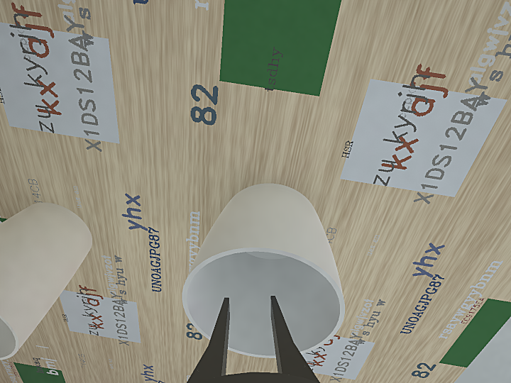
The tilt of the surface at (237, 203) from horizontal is 82°.
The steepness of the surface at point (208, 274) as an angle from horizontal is 84°.
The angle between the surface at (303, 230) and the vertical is 4°.
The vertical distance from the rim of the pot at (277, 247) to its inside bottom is 9.2 centimeters.
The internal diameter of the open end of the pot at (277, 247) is 10.1 centimeters.
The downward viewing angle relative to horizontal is 59°.
